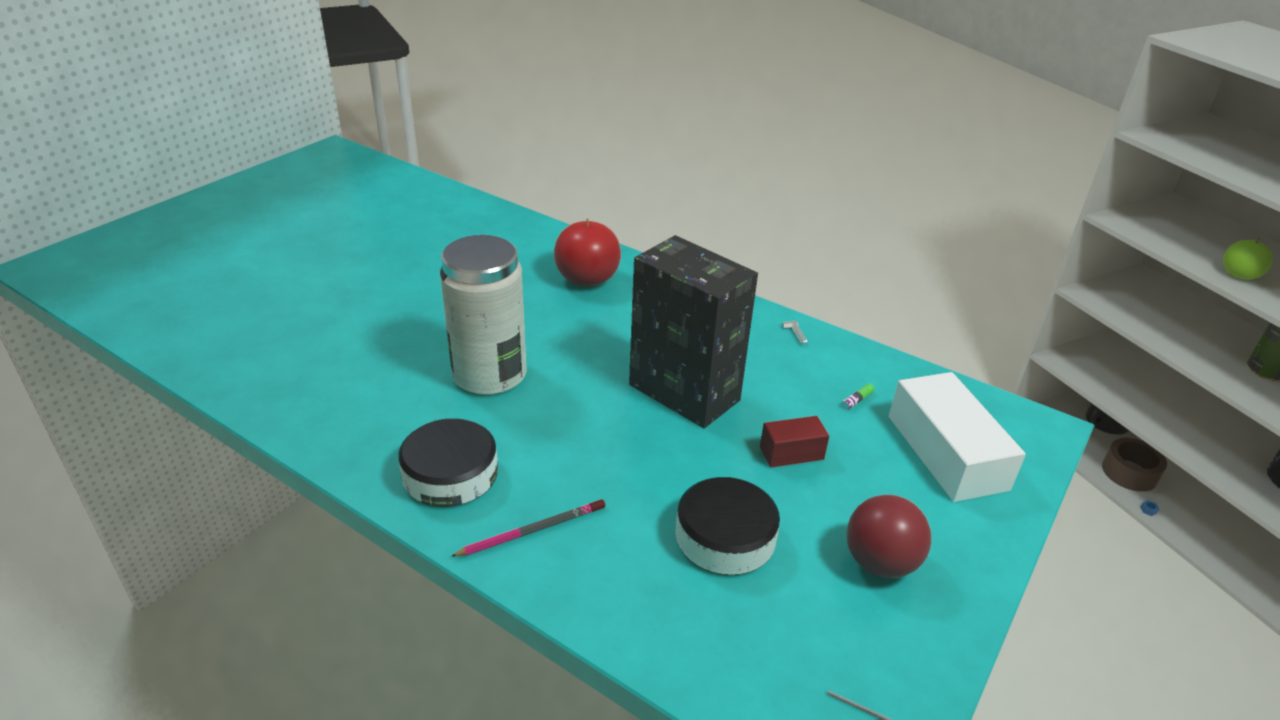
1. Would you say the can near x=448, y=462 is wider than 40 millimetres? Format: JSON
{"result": true}
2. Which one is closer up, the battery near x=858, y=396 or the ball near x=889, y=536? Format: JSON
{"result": "ball"}
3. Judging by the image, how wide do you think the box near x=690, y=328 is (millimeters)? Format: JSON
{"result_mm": 114}
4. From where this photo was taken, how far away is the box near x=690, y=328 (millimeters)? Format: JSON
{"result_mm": 807}
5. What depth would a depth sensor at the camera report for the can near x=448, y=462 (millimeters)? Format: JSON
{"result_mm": 759}
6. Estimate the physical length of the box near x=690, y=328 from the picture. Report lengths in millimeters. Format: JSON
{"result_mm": 165}
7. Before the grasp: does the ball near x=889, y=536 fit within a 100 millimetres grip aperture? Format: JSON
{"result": true}
